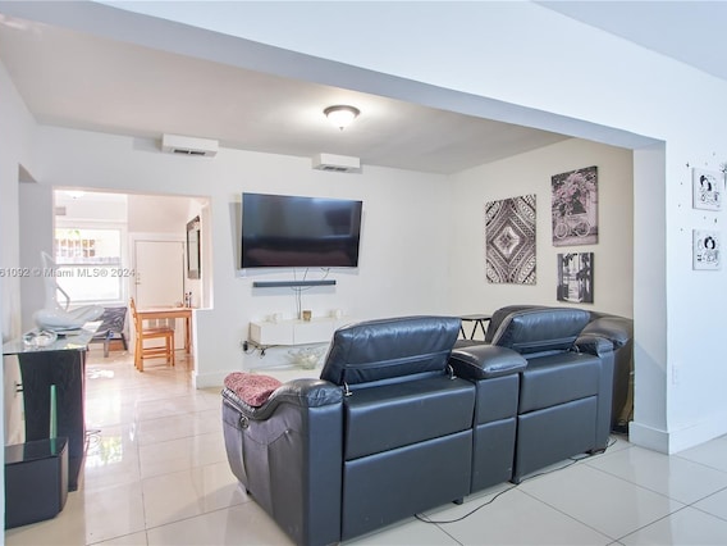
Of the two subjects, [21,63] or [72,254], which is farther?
[72,254]

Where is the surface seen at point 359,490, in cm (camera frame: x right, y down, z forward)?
(-2, 97, 200)

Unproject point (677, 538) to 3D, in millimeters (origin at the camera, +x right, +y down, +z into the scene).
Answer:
(1476, 1247, 2051)

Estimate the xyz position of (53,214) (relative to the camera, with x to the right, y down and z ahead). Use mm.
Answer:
(-2948, -555, 4381)

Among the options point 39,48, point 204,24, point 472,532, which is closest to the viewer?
point 204,24

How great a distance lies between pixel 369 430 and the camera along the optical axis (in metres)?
1.99

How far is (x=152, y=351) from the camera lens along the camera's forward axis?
20.9ft

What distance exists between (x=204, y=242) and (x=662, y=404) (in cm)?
512

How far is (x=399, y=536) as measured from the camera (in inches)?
83.5

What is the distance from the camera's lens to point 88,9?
1485mm

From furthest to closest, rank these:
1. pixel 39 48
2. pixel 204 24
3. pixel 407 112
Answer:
pixel 407 112 > pixel 39 48 > pixel 204 24

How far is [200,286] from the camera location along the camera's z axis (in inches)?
247

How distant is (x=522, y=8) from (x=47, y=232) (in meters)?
4.44

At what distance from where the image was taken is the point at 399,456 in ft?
6.85

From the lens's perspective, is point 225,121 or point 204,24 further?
point 225,121

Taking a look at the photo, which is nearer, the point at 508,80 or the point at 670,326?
the point at 508,80

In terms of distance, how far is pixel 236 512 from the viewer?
7.91 feet

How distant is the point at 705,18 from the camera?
8.03ft

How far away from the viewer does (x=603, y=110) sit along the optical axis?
265cm

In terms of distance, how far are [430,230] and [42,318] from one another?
15.2 feet

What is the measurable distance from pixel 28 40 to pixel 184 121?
1.46m

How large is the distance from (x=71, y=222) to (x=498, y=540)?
326 inches

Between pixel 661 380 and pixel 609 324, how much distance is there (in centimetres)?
51
